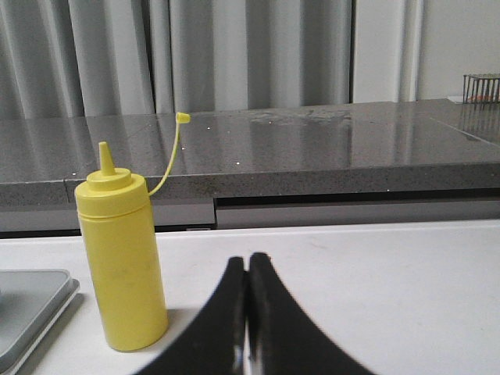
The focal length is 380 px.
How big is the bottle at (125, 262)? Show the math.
Real span ≈ 20.0 cm
Edge pixels: (101, 142), (142, 346)
Span in the image = √((142 − 101)² + (346 − 142)²) = 208 px
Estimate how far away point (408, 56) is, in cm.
109.1
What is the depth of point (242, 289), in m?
0.090
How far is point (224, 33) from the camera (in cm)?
111.9
